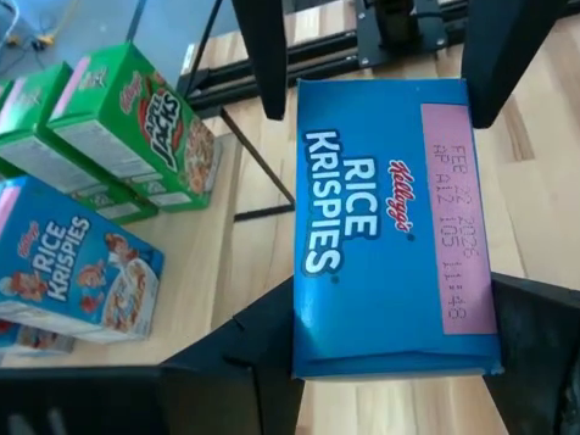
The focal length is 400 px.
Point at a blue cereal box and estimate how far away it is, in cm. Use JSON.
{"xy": [395, 301], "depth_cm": 8.2}
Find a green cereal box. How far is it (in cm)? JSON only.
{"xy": [123, 118], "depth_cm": 26.4}
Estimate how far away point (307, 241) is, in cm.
8.7
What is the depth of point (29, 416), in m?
0.036
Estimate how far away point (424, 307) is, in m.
0.082
